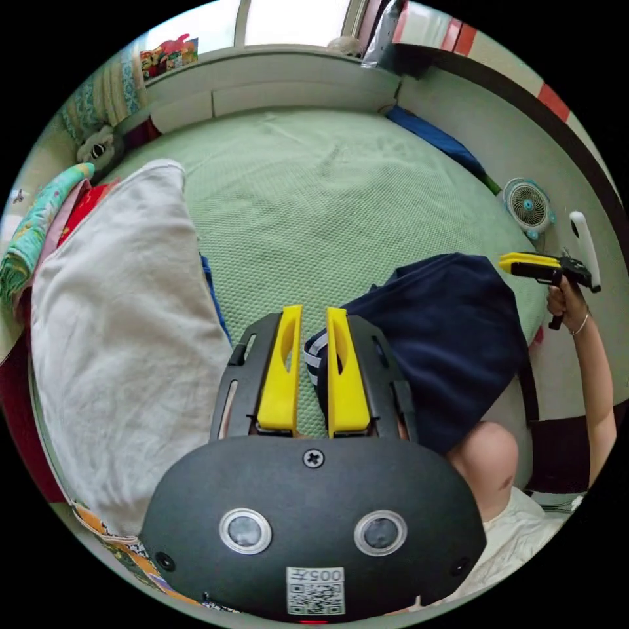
- What's the 3D distance the point at [264, 185] to the point at [430, 206]?
- 468 mm
- Report the depth value at the point at [185, 314].
- 154 mm
- Find the distance between the point at [314, 266] and the point at [221, 204].
- 275 mm
- Quick sanity check: the point at [430, 206] more than 300 mm out from the camera?
- yes
- which is nearer, the point at [264, 185] or the point at [384, 170]
- the point at [264, 185]
